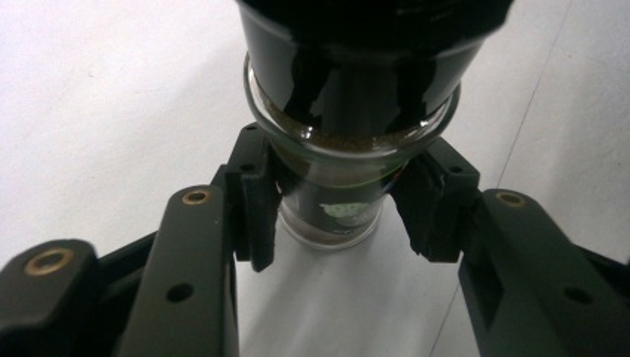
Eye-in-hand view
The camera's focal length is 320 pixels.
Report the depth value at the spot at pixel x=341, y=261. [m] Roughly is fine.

About 0.12 metres.

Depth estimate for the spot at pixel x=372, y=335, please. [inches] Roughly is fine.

About 4 inches.

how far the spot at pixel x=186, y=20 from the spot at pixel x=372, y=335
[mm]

About 182 millimetres.

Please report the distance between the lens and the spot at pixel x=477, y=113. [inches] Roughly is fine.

About 6 inches.

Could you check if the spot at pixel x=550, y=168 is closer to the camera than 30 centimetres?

Yes.

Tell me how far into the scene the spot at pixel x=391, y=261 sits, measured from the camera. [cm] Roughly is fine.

About 12 centimetres.

